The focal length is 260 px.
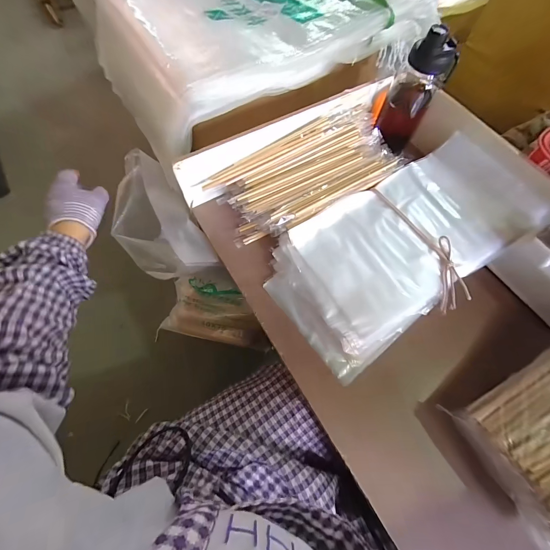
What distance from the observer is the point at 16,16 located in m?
1.70

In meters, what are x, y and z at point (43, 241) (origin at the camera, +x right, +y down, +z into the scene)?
(-0.280, -0.040, 0.313)

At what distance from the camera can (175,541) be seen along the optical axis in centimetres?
15.0

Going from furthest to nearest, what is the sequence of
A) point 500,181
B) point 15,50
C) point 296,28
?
point 15,50
point 296,28
point 500,181

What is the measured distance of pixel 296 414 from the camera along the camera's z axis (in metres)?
0.39

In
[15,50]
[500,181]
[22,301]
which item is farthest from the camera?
[15,50]

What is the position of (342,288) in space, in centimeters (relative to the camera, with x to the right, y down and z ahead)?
(10.4, 2.0, 39.5)

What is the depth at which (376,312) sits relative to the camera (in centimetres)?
38.2

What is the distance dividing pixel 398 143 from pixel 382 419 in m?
0.55

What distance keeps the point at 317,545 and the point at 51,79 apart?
9.451 feet

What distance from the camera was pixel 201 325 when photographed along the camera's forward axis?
83.5cm

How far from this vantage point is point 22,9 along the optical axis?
1696mm

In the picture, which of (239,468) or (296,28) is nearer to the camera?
(239,468)

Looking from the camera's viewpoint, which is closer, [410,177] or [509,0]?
[410,177]

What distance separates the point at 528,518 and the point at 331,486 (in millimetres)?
227

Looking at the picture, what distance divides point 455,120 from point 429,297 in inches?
12.93

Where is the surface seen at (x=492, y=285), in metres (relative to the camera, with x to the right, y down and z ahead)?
(0.368, 0.018, 0.439)

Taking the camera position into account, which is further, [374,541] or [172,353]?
[172,353]

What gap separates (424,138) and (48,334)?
2.273ft

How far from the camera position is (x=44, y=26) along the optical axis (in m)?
1.76

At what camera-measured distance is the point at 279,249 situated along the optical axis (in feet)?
1.41

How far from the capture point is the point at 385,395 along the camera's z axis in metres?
0.45
